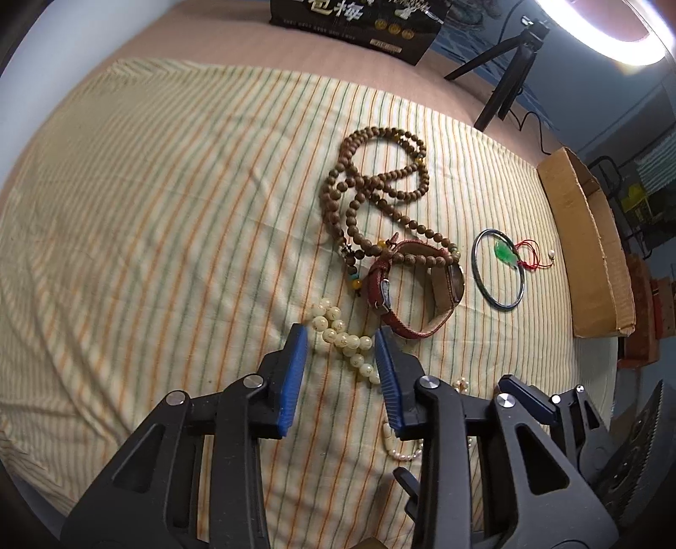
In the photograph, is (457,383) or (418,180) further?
(418,180)

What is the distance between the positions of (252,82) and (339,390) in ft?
0.84

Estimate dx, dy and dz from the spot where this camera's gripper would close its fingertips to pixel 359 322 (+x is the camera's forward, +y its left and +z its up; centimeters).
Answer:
(1.7, -1.2, 0.3)

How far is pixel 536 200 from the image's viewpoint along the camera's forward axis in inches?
10.07

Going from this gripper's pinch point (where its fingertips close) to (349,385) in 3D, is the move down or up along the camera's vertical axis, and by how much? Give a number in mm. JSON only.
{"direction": "down", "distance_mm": 32}

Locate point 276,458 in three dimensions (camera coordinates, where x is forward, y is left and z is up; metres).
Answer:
(0.111, 0.034, -0.105)

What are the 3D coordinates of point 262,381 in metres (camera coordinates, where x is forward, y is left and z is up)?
(0.075, 0.025, -0.037)

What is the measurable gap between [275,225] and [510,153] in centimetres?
32.2

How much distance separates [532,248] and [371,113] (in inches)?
8.33

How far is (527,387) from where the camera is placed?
13.5 centimetres

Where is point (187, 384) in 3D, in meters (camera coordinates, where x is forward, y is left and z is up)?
(0.111, 0.080, -0.062)

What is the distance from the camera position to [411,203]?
18.6 centimetres

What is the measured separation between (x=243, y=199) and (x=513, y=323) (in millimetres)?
227

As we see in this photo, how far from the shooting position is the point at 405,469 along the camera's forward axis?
0.12 m

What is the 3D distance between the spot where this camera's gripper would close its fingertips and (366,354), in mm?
26

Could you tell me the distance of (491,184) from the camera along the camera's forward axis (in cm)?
23.0

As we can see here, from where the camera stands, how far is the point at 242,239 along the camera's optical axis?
0.468 ft

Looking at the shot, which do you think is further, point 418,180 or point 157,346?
point 418,180

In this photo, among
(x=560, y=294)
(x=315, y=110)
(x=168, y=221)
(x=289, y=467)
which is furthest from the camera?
(x=560, y=294)

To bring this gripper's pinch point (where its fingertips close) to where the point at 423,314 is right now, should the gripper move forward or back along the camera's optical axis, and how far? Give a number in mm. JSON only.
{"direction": "forward", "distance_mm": 29}

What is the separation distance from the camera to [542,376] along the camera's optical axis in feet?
0.57

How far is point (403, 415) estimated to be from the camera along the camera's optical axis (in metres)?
0.07

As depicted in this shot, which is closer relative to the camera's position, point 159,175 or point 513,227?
point 159,175

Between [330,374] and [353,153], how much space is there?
14.8 cm

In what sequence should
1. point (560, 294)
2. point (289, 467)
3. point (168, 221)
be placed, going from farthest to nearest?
point (560, 294), point (168, 221), point (289, 467)

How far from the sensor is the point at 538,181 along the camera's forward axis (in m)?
0.28

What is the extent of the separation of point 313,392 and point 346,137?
0.18 m
